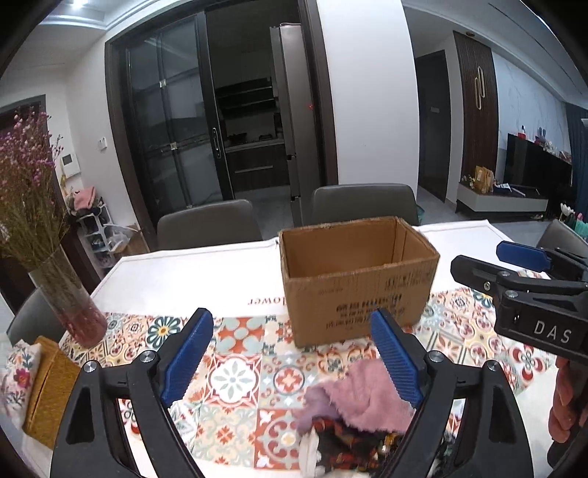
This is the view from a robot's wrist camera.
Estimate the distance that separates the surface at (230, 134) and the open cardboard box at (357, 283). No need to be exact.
~3.6 m
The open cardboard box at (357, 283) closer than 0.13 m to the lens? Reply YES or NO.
NO
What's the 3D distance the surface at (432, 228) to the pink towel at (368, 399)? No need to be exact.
~0.6 m
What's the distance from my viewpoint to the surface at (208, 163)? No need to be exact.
1.4 m or so.
